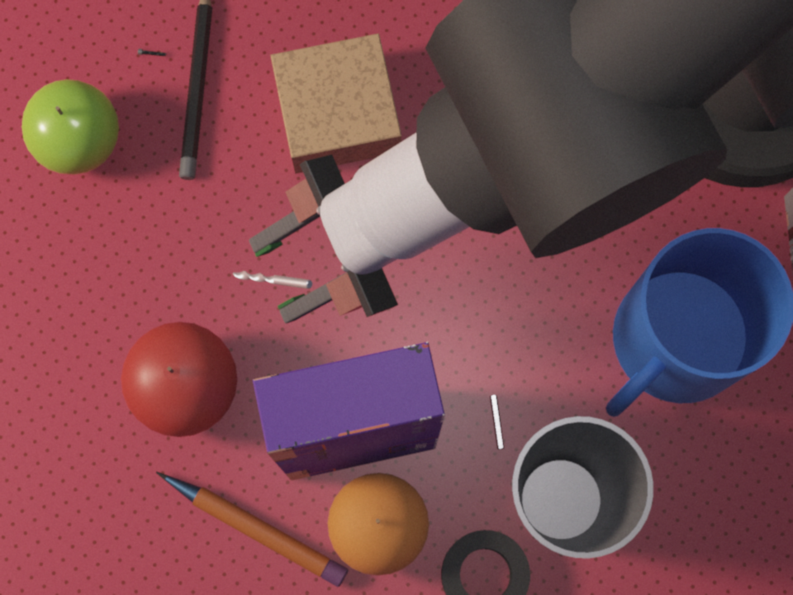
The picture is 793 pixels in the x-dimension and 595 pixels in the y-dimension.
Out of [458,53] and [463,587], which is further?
[463,587]

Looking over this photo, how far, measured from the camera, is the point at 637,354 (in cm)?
89.0

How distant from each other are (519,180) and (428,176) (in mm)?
66

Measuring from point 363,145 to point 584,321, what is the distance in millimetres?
183

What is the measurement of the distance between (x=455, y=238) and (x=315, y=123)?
0.119 meters

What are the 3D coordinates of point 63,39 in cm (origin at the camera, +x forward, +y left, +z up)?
(99.2, 22.5, 17.4)

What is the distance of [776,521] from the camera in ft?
3.044

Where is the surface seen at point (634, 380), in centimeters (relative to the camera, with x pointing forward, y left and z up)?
(85.2, -13.8, -4.8)

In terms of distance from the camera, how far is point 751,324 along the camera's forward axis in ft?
3.057

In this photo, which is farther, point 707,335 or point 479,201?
point 707,335

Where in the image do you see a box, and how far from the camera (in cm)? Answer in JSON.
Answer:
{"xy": [351, 411], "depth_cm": 76.1}

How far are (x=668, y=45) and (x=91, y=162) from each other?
44.2cm

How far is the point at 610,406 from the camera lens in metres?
0.874

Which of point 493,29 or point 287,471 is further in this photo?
point 287,471

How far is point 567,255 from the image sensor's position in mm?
962

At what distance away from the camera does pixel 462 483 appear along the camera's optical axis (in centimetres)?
93.2

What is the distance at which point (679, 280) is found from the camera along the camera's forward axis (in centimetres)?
95.5

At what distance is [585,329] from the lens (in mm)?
952
